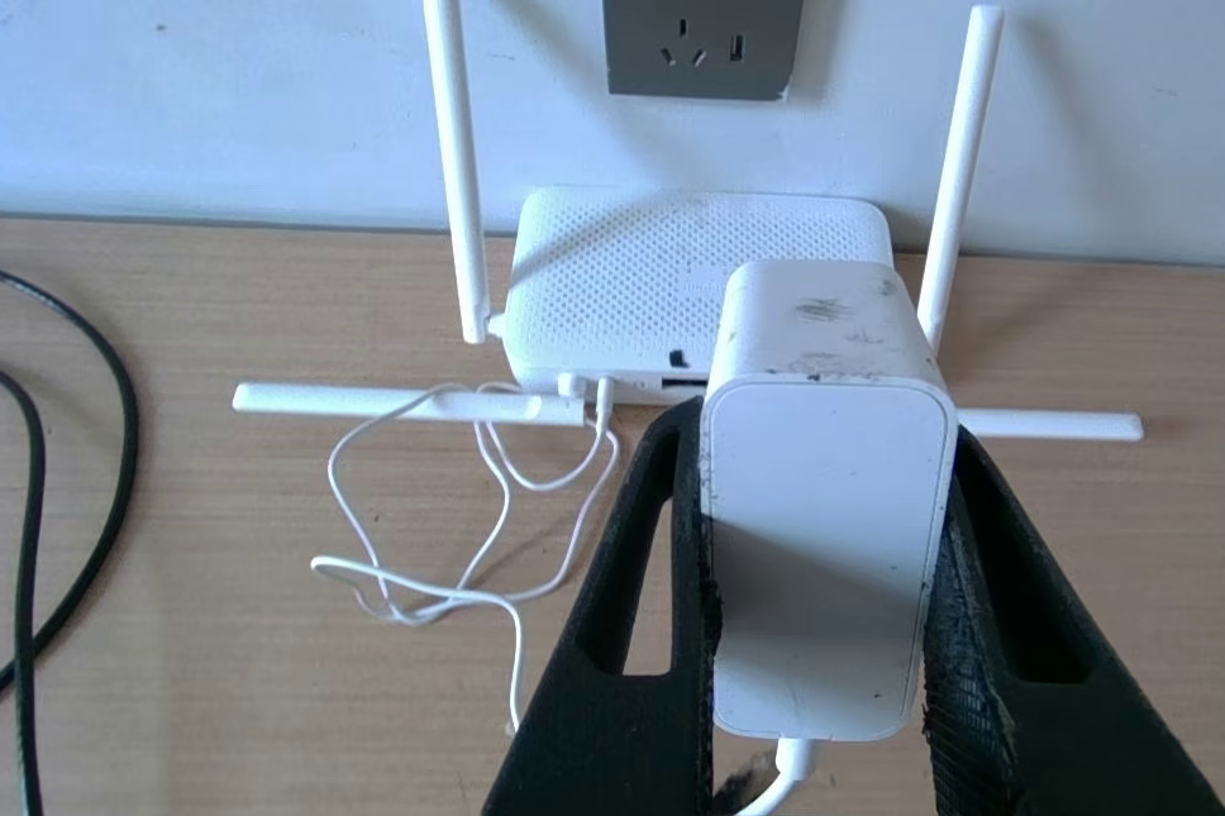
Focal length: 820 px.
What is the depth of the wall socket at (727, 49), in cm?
35.1
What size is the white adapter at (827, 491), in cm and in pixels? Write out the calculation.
Physical size ≈ 7.3 cm
Edges: (823, 739), (832, 262)
Apparent size = √((832 - 823)² + (739 - 262)²) = 477 px
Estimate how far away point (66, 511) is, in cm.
37.9
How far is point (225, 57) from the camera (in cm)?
37.5
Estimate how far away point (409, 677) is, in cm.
34.8
